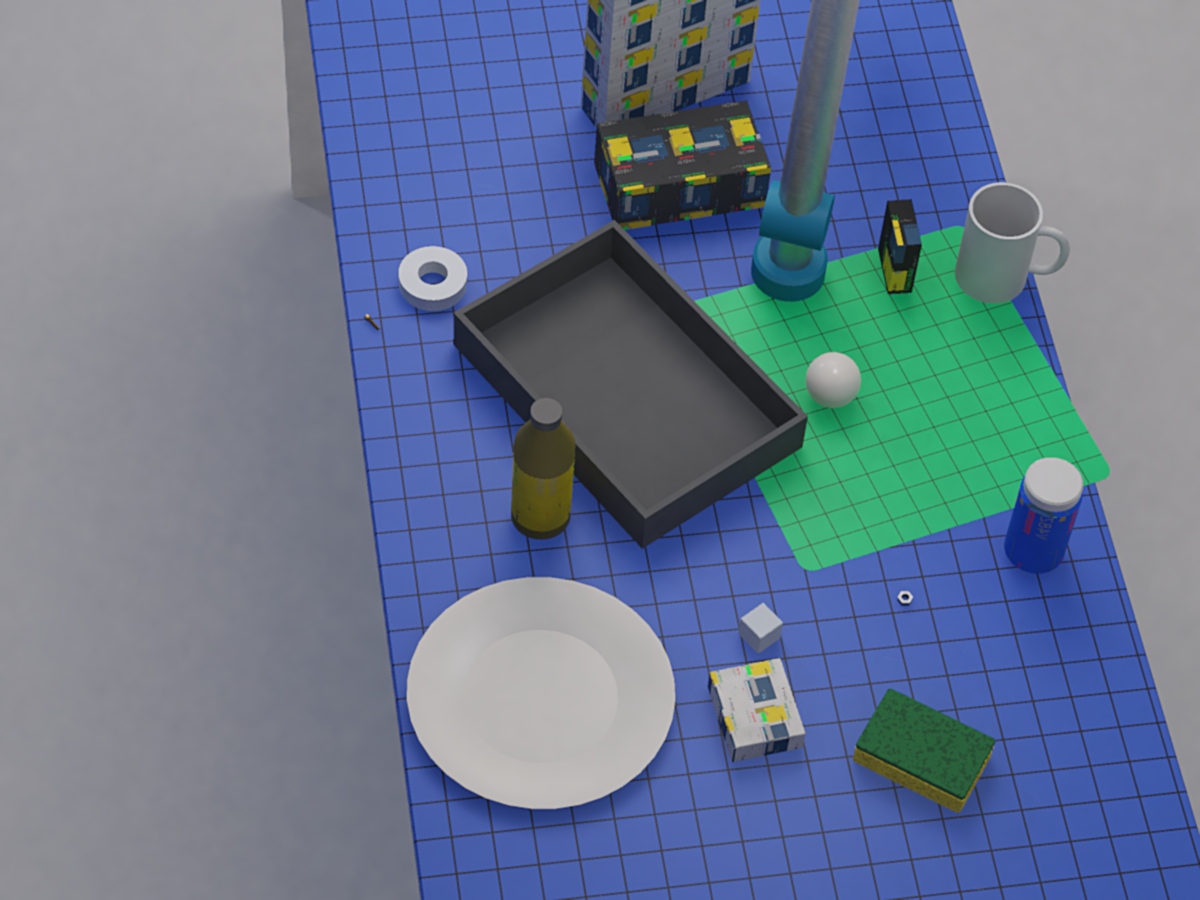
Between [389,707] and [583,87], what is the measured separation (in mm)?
895

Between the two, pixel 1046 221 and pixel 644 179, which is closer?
pixel 644 179

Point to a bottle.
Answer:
(542, 473)

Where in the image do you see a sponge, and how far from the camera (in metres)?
[923, 750], 2.827 metres

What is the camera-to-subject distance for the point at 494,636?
9.542 feet

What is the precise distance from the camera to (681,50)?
3.238 m

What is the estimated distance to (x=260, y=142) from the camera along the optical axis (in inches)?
168.67

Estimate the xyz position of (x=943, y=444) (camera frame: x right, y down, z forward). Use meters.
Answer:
(0.352, -0.006, 3.073)

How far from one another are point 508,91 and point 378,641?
32.48 inches

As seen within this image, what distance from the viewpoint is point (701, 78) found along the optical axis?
3296 mm

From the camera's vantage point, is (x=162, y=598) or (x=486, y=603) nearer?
(x=486, y=603)

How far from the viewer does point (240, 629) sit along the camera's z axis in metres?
3.813

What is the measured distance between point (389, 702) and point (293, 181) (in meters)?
0.835

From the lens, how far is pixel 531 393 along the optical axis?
3.018 m

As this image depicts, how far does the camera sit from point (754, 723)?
9.316 feet

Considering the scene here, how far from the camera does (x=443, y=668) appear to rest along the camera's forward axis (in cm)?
287.9

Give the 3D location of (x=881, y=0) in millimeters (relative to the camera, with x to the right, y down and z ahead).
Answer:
(322, -514, 3432)

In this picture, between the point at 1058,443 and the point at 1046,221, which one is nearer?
the point at 1058,443

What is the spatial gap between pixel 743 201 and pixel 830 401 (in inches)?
11.25
